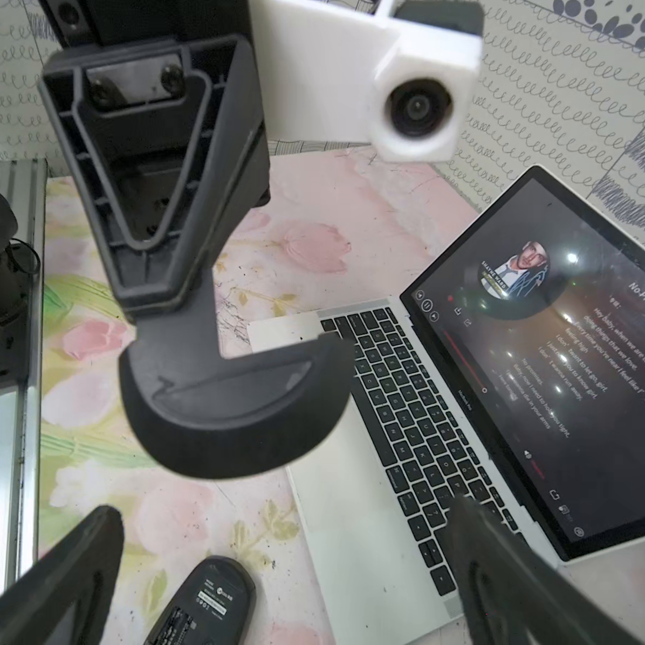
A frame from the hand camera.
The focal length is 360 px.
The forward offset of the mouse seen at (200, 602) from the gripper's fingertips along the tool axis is 8 cm.
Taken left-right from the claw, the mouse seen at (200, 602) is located 6 cm to the left.
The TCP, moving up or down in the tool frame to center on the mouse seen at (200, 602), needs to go 20 cm down.
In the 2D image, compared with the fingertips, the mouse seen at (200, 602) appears lower.
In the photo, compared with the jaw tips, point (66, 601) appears lower.
